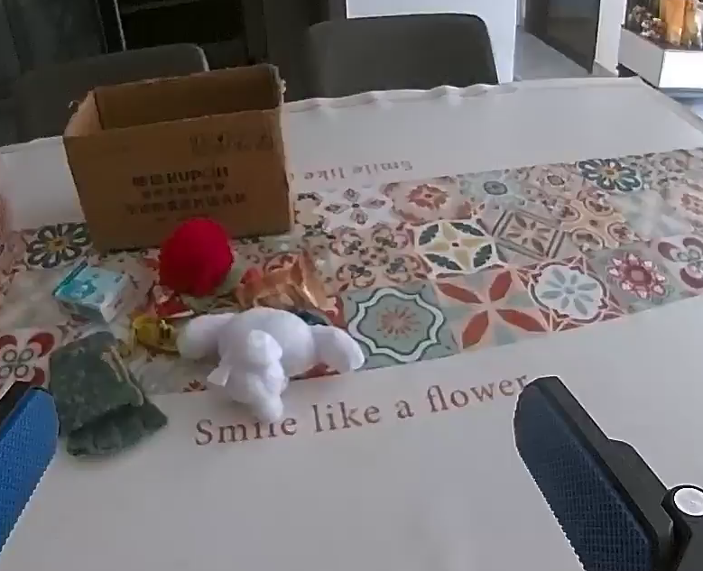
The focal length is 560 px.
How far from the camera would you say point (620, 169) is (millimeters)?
711 millimeters
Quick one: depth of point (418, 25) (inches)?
37.2 inches
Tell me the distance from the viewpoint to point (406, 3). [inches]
62.2 inches
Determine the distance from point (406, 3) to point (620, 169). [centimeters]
114.7 centimeters
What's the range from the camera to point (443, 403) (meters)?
0.440 meters
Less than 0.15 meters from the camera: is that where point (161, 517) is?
No
